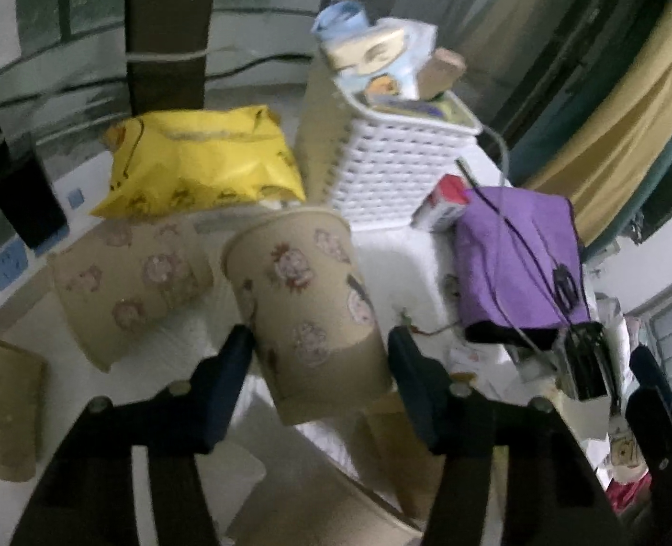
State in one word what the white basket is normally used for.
Storage
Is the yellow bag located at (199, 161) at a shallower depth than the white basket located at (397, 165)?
yes
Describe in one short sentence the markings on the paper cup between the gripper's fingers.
The cup has small reddish-brown cartoon-like drawings scattered over its tan surface.
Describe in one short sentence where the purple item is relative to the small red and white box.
The purple item is just to the right of the small red and white box.
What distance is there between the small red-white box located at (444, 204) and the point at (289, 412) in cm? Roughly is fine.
about 19 centimeters
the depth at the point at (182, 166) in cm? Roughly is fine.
about 14 centimeters
